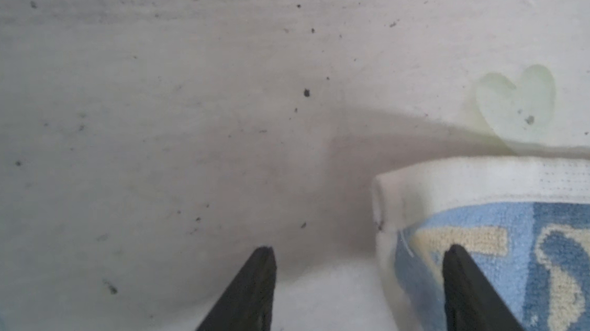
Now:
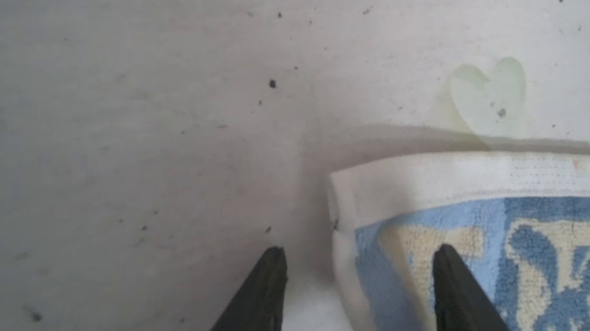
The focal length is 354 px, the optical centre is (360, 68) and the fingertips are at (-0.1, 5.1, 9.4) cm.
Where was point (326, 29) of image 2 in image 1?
[355, 41]
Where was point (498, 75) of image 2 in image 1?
[526, 83]
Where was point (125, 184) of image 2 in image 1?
[182, 181]
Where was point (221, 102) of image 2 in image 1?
[262, 110]
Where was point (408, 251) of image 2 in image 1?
[434, 249]
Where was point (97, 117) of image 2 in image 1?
[160, 122]
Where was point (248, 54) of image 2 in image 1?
[285, 66]
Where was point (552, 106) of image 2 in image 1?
[584, 114]
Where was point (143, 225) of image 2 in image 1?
[197, 216]
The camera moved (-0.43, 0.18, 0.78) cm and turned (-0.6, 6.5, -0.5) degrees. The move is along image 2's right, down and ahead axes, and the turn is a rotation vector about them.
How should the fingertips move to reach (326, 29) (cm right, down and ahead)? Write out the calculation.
In image 1: (355, 41)
Lens distortion: small, but non-square pixels can throw off triangulation
Estimated depth ≈ 10.7 cm
Right of the camera = (x - centre x) · depth / focal length = (326 - 360) · 10.7 / 354 = -1.0 cm
Down from the camera = (y - centre y) · depth / focal length = (29 - 68) · 10.7 / 354 = -1.2 cm
Offset = (right, down, depth) - fingertips = (-1.0, -1.2, 10.7) - (-0.1, 5.1, 9.4) = (-0.9, -6.3, 1.3) cm
Is that point where the fingertips would close? no
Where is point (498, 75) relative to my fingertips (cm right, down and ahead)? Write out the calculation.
In image 1: (526, 83)
Lens distortion: small
Corrected for the turn = (526, 83) rotated by (0.6, -6.5, 0.5) degrees = (479, 80)
Shift in x = 479 - 498 = -19 px
Pixels from centre = 479 - 360 = 119 px
Depth = (focal length · move right - pixels from centre · move ahead) / shift = (354 · (-0.43) - 119 · 0.78) / (-19) = (-152.22 - 92.82) / (-19) = -245.04 / (-19) = 12.9 cm
Right of the camera = (x - centre x) · depth / focal length = (498 - 360) · 12.9 / 354 = 5.0 cm
Down from the camera = (y - centre y) · depth / focal length = (75 - 68) · 12.9 / 354 = 0.3 cm
Offset = (right, down, depth) - fingertips = (5.0, 0.3, 12.9) - (-0.1, 5.1, 9.4) = (5.1, -4.8, 3.5) cm
Is that point where the fingertips would close? no
